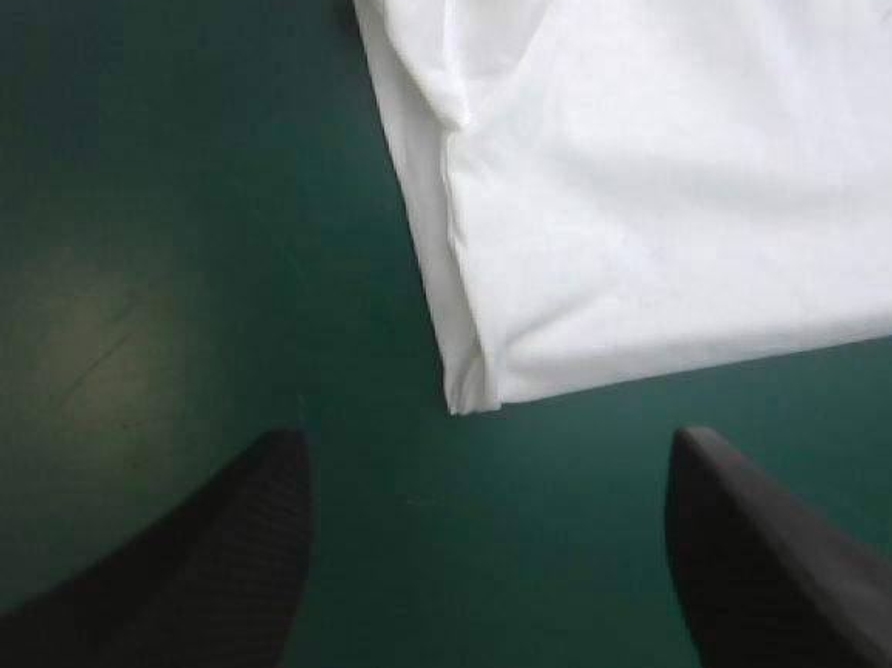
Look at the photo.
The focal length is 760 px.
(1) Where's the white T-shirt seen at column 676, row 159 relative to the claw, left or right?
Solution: Right.
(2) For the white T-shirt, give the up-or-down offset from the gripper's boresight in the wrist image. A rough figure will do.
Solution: Up 2 cm.
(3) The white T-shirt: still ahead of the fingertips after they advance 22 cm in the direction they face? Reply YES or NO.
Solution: NO.
